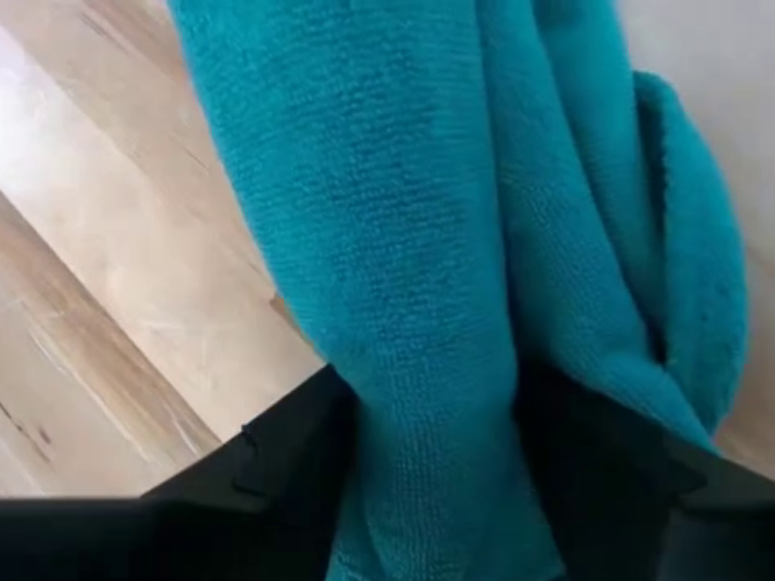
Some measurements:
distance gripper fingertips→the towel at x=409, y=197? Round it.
2 inches

